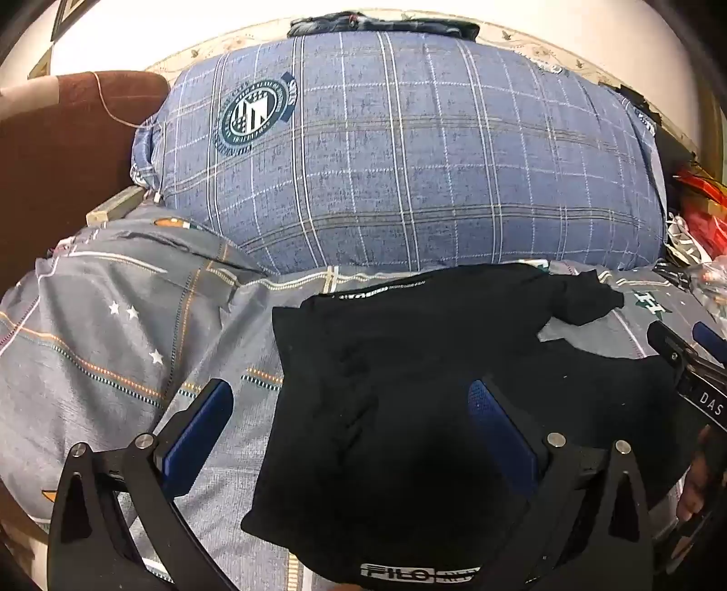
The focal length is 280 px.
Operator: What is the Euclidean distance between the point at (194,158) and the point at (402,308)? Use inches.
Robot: 16.8 in
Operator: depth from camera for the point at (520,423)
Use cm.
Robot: 7.4 cm
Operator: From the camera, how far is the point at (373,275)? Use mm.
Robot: 416 mm
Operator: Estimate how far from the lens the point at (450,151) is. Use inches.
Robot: 14.9 in
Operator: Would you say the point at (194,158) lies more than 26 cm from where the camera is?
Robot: yes
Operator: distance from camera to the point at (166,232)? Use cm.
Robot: 35.0 cm
